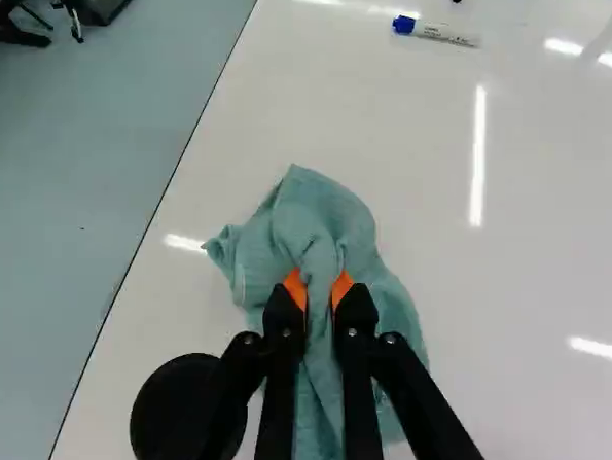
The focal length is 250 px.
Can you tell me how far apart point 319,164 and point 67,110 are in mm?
1756

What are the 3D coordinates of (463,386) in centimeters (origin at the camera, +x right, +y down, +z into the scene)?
(12.8, 12.7, 18.9)

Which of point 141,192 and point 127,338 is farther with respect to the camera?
point 141,192

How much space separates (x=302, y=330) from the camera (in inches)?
4.67

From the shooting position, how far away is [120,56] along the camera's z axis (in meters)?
1.467

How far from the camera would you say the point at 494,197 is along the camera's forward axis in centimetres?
25.0

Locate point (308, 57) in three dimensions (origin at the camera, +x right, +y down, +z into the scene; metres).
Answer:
(0.003, -0.230, 0.331)

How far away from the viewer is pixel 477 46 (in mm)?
335

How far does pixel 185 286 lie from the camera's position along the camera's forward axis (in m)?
0.225

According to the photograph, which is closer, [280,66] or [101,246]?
[280,66]

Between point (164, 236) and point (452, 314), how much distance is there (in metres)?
0.277

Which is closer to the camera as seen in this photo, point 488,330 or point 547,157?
point 488,330

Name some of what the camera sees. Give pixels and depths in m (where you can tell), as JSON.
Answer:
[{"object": "smooth white desk", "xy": [409, 133], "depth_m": 0.282}, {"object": "black disc", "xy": [173, 416]}, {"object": "blue-capped marker", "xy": [443, 34], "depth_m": 0.335}]

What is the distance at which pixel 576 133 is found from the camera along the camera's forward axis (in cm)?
27.8

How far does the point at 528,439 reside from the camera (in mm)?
173

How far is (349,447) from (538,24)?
0.593 meters

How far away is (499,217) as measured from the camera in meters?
0.241

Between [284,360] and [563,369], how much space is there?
248mm
